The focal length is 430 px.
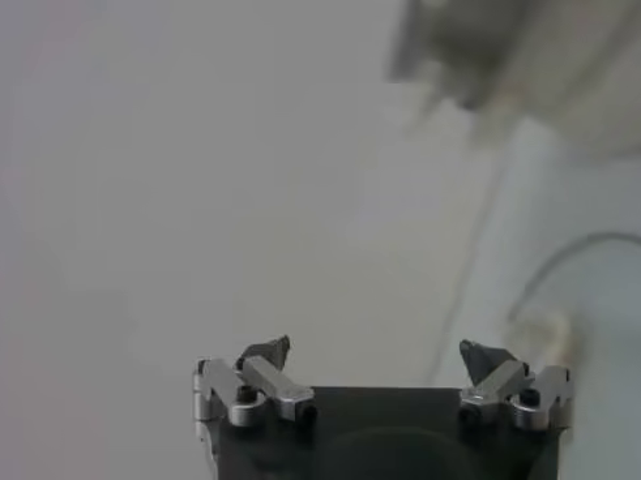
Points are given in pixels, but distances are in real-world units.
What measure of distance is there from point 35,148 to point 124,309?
0.25 m

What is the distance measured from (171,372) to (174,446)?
4.77 inches

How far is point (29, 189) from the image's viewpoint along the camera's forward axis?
636 mm

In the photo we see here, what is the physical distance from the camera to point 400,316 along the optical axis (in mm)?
661

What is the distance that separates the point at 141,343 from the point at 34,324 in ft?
0.50

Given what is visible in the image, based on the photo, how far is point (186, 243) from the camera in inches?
25.20

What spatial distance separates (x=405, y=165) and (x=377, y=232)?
0.11 metres

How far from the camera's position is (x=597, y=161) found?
34.7 centimetres

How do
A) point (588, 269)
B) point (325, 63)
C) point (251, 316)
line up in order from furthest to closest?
point (251, 316) → point (325, 63) → point (588, 269)

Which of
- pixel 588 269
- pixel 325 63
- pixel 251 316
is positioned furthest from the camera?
pixel 251 316

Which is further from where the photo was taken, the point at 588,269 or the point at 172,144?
the point at 172,144

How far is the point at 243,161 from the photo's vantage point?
0.62 metres

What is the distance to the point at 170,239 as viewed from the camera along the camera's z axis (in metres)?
0.64

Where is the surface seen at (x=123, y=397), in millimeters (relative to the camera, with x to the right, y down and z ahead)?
(-295, 237, 671)

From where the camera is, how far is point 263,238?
2.095 feet

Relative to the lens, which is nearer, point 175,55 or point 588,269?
point 588,269

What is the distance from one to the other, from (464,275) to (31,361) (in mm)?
648

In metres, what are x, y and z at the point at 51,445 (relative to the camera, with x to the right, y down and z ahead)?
(-0.404, 0.310, 0.682)

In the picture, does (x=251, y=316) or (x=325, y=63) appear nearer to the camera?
(x=325, y=63)

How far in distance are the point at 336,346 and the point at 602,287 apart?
1.402ft

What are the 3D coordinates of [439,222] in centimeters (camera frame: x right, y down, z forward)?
(17.9, -2.6, 63.1)

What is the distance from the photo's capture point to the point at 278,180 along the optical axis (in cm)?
62.6

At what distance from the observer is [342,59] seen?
0.59 m
